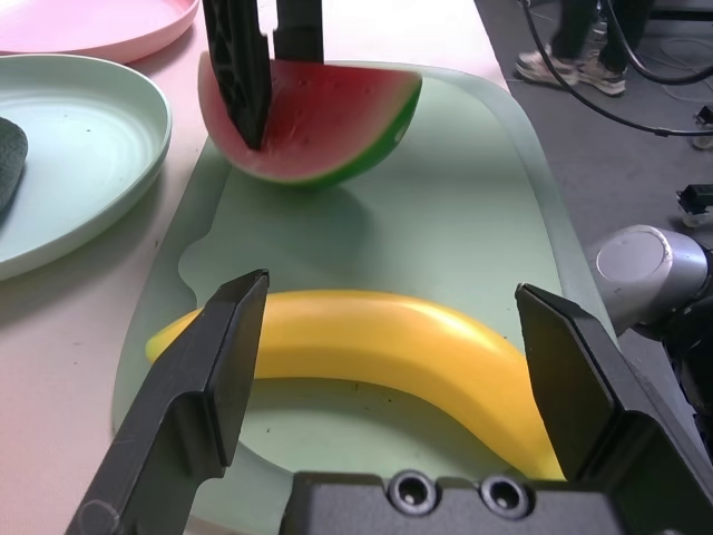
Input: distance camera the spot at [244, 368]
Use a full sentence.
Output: In this image, the depth of the spot at [244, 368] is roughly 10.2 cm.
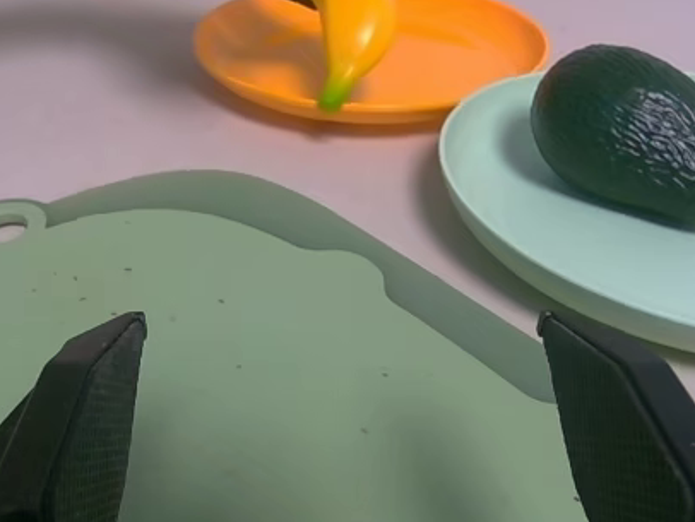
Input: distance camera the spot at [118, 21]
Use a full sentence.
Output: In this image, the depth of the spot at [118, 21] is roughly 43.2 cm.
